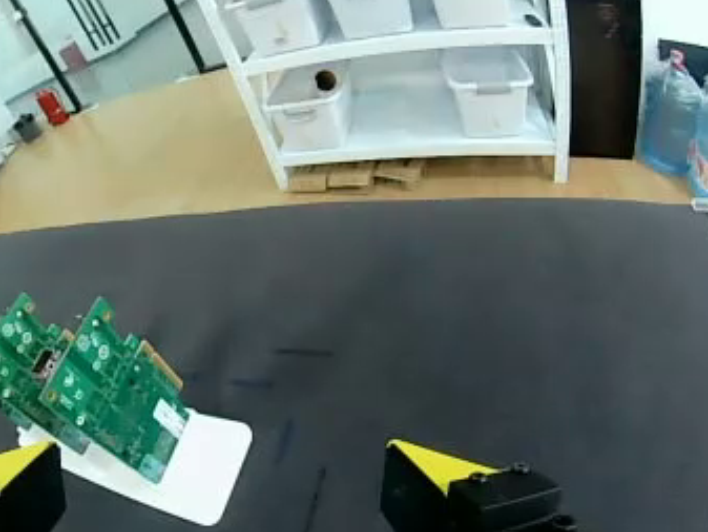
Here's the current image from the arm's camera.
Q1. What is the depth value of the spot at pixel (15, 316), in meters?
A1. It's roughly 0.211 m from the lens.

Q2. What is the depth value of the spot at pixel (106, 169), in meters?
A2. It's roughly 2.439 m from the lens.

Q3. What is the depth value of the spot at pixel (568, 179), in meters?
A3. It's roughly 1.532 m from the lens.

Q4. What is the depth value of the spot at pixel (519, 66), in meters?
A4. It's roughly 1.396 m from the lens.

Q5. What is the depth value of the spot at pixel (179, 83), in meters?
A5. It's roughly 3.292 m from the lens.

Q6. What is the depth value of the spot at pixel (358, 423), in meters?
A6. It's roughly 0.285 m from the lens.

